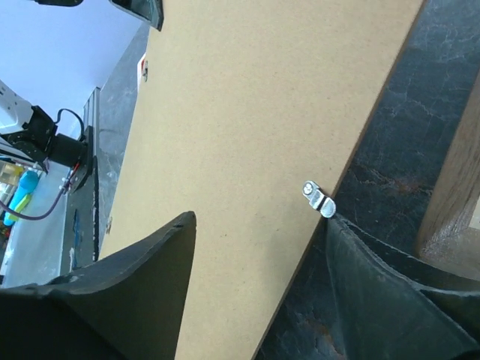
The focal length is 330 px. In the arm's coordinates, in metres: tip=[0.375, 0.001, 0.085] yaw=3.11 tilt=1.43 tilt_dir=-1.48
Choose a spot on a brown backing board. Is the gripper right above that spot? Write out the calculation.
Brown backing board: pixel (268, 70)
Spot straight below the gripper: (276, 225)
Gap right in the image ≈ 0.013 m, ignoring height (the point only appears left of the landing spot because of the viewpoint)
Gap up in the image ≈ 0.079 m
Image right, in the arm's axes = (cos(yaw), sin(yaw)) = (cos(3.11), sin(3.11)) = (-1.000, 0.032)
Image up, in the arm's axes = (-sin(yaw), cos(yaw)) = (-0.032, -1.000)
Move = gap right × image right + gap up × image up = 0.013 × (-1.000, 0.032) + 0.079 × (-0.032, -1.000) = (-0.016, -0.079) m
Target = tip + move = (0.375, 0.001) + (-0.016, -0.079) = (0.359, -0.078) m
Distance to move = √((-0.016)² + (-0.079)²) = 0.081 m
Lined up (within 0.02 m)? 0.081 ≥ 0.02, so no
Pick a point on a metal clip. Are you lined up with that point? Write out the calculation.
Metal clip: pixel (322, 202)
Spot straight below the gripper: (276, 225)
Gap right in the image ≈ 0.031 m
Gap up in the image ≈ -0.001 m
Image right, in the arm's axes = (cos(yaw), sin(yaw)) = (cos(3.11), sin(3.11)) = (-1.000, 0.032)
Image up, in the arm's axes = (-sin(yaw), cos(yaw)) = (-0.032, -1.000)
Move = gap right × image right + gap up × image up = 0.031 × (-1.000, 0.032) + (-0.001) × (-0.032, -1.000) = (-0.031, 0.002) m
Target = tip + move = (0.375, 0.001) + (-0.031, 0.002) = (0.344, 0.003) m
Distance to move = √((-0.031)² + 0.002²) = 0.031 m
Lined up (within 0.02 m)? 0.031 ≥ 0.02, so no
